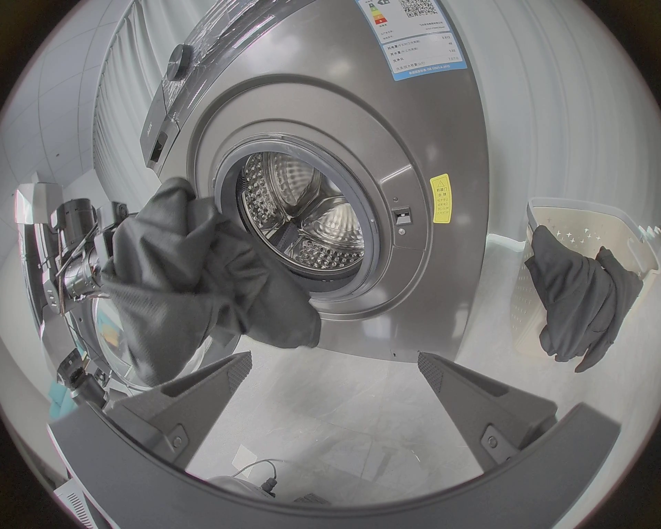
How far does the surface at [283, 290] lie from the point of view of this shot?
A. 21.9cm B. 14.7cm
A. 21.9cm

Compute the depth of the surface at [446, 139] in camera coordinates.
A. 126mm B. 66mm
A. 126mm

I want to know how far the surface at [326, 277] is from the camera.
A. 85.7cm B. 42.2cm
B. 42.2cm

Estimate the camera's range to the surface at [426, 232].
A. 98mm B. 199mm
B. 199mm

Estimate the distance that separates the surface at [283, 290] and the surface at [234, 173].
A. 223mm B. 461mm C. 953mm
A. 223mm

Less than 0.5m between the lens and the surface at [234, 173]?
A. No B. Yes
B. Yes

